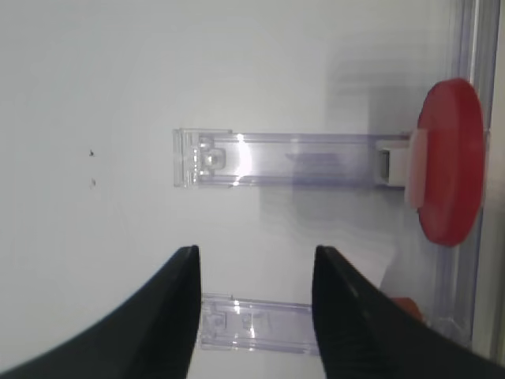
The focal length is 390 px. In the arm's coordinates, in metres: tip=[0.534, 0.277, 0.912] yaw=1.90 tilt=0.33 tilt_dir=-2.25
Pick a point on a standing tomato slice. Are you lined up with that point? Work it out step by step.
Standing tomato slice: pixel (450, 162)
Spot straight below the gripper: (289, 195)
Gap right in the picture ≈ 0.072 m
Gap up in the picture ≈ 0.027 m
Picture right, in the arm's axes = (cos(yaw), sin(yaw)) = (cos(1.90), sin(1.90)) = (-0.323, 0.946)
Picture up, in the arm's axes = (-sin(yaw), cos(yaw)) = (-0.946, -0.323)
Move = gap right × picture right + gap up × picture up = 0.072 × (-0.323, 0.946) + 0.027 × (-0.946, -0.323) = (-0.049, 0.059) m
New position = tip + move = (0.534, 0.277) + (-0.049, 0.059) = (0.485, 0.336) m
Distance to move = √((-0.049)² + 0.059²) = 0.077 m
Lined up (within 0.02 m)? 0.077 ≥ 0.02, so no
